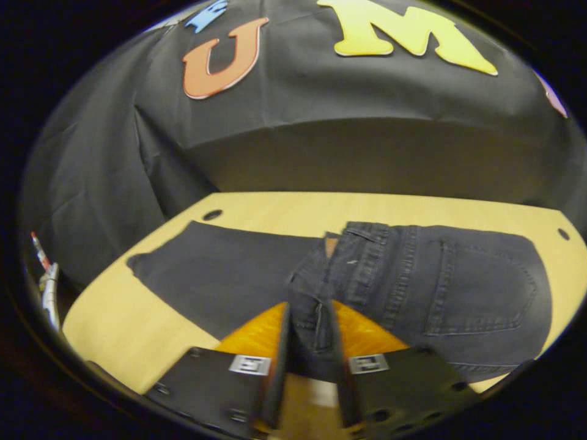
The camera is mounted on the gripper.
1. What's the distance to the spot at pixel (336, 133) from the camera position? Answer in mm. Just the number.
358
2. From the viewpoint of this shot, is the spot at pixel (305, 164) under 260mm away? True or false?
false
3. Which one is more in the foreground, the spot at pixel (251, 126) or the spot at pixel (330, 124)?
spot at pixel (330, 124)
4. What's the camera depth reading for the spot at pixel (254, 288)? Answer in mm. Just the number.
209
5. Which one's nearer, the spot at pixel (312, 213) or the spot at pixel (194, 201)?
spot at pixel (312, 213)
